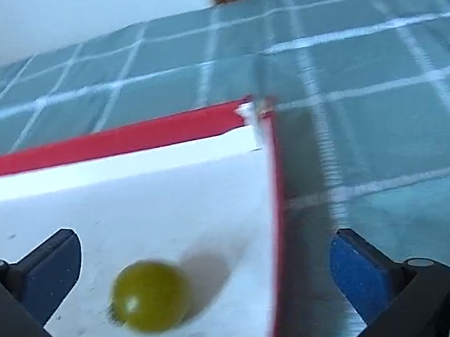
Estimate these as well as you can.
Teleop here, how wide is the green tomato so I can set the jaws?
3.4cm
Estimate the camera's range to the green tomato.
19.1cm
